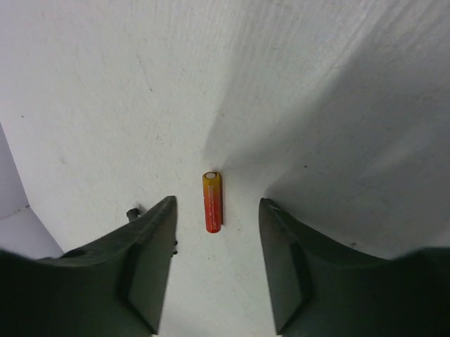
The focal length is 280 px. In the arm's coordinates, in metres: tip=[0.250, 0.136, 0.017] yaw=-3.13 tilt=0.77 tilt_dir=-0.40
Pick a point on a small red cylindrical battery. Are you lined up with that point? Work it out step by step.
Small red cylindrical battery: at (211, 178)
Where the gripper would land if lowered straight down: (236, 189)
Offset right in the image ≈ -0.013 m
Offset up in the image ≈ 0.004 m
Image right, in the arm's axes = (cos(yaw), sin(yaw)) = (cos(-3.13), sin(-3.13)) = (-1.000, -0.012)
Image up, in the arm's axes = (-sin(yaw), cos(yaw)) = (0.012, -1.000)
Move = offset right * image right + offset up * image up = -0.013 * (-1.000, -0.012) + 0.004 * (0.012, -1.000) = (0.013, -0.004) m
Goal = tip + move = (0.250, 0.136) + (0.013, -0.004) = (0.263, 0.132) m
Length of the move = sqrt(0.013^2 + (-0.004)^2) = 0.014 m
Lined up (within 0.02 m)? 0.014 < 0.02, so yes
